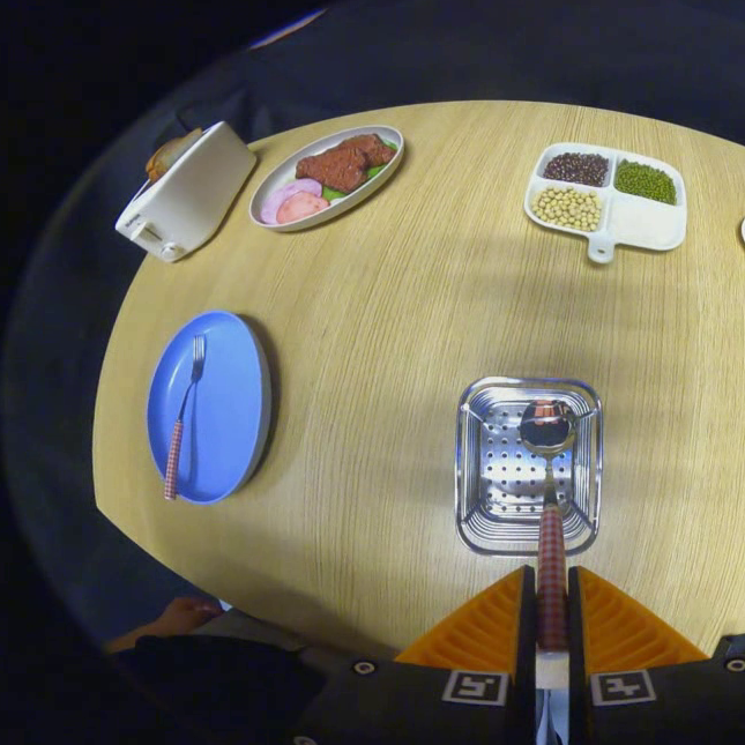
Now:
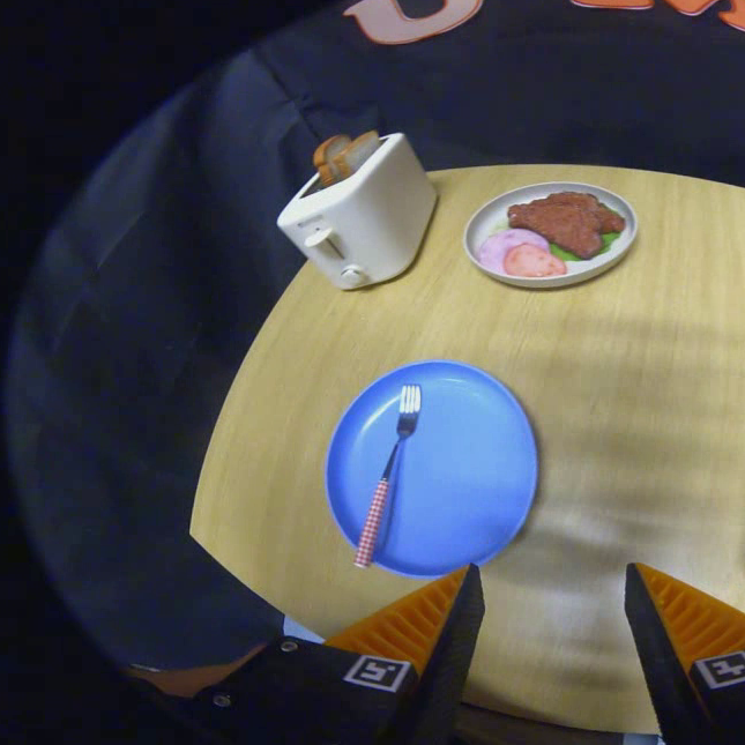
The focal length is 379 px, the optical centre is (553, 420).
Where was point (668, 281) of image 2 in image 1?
[422, 198]
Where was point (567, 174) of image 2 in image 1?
[373, 119]
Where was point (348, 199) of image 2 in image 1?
[157, 195]
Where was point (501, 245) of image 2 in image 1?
[281, 197]
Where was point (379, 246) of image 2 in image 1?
[188, 223]
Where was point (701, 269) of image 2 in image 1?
[462, 182]
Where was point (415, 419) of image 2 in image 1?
[201, 366]
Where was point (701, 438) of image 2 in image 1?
[420, 350]
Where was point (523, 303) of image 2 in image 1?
[289, 245]
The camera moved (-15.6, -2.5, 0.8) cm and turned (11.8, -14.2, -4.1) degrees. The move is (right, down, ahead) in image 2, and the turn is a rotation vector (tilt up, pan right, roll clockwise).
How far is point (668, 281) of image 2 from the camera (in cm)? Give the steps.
Same point in image 1: (422, 198)
Lens distortion: too large to triangulate
Estimated depth: about 37.0 cm
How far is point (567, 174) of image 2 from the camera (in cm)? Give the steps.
Same point in image 1: (373, 119)
Lens distortion: too large to triangulate
Estimated depth: about 47.5 cm
